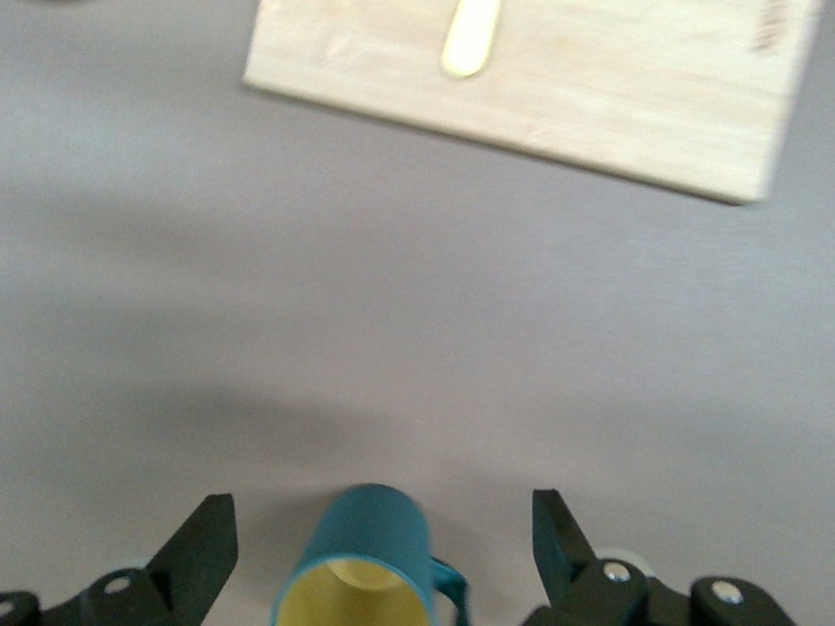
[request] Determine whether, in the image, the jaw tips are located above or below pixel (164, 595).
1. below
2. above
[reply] 2
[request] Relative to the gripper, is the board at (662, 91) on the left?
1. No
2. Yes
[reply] 1
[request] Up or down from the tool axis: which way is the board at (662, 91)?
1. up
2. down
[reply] 1
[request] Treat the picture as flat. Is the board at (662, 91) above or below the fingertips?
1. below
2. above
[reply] 2
